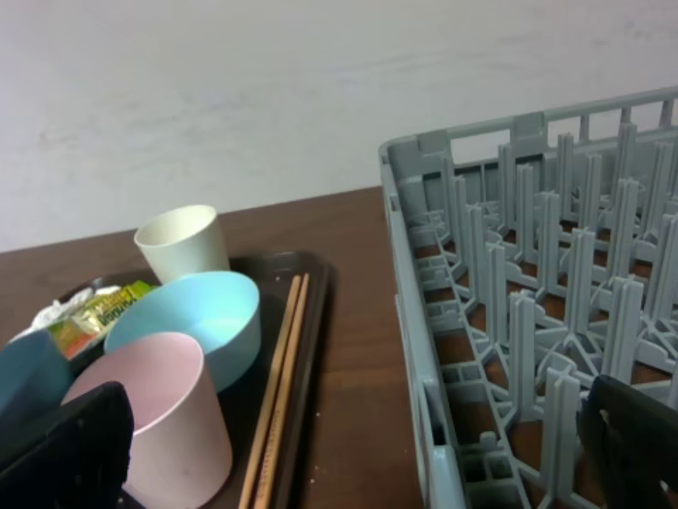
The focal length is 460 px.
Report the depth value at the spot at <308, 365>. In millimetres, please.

Estimated at 338 mm.

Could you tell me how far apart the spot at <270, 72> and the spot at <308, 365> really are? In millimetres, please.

370 mm

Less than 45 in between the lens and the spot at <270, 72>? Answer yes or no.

Yes.

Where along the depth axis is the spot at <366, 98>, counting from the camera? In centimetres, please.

Estimated at 55.6 cm.

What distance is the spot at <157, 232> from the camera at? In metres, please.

Roughly 0.426 m from the viewpoint.

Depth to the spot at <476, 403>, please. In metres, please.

About 0.282 m.

